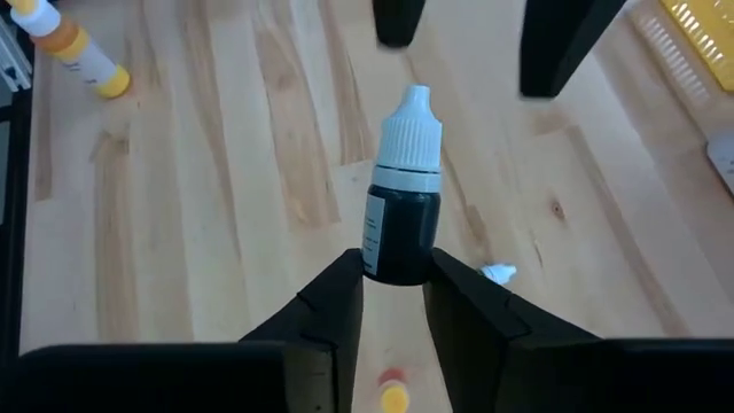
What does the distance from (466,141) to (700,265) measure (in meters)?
0.198

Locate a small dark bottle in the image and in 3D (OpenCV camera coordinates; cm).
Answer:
[400,218], at (0.8, 0.3, 8.8)

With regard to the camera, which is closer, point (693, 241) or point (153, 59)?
point (693, 241)

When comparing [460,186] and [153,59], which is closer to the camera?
[460,186]

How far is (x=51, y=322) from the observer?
11.74 inches

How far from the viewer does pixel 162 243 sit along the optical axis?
0.312 m

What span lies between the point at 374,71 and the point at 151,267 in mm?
260

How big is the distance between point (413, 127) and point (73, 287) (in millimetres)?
346

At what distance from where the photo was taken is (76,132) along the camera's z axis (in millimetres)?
353

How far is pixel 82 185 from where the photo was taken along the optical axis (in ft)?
1.099

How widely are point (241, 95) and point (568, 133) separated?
0.972 ft

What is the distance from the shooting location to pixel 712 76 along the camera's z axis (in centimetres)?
32.5

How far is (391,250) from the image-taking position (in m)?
0.090

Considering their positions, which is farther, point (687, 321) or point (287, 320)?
point (687, 321)

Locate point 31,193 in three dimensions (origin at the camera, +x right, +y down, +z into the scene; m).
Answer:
(-0.303, -0.010, 0.336)

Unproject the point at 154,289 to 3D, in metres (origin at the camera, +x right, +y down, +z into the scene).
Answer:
(-0.171, 0.070, 0.301)

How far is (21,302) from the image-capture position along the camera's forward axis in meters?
0.305

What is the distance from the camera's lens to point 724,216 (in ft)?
0.944
